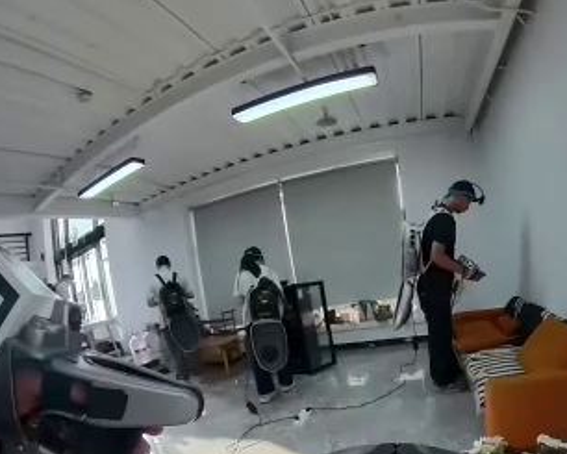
the spot at pixel (x=558, y=380) to the spot at pixel (x=219, y=369) dist (feet) = 13
lens-to-spot at pixel (x=219, y=369) distance (feet) = 13
estimated depth of the spot at pixel (x=558, y=380) (feet) = 2
how much farther the spot at pixel (x=397, y=336) is than the spot at pixel (x=545, y=367) (feet) = 8
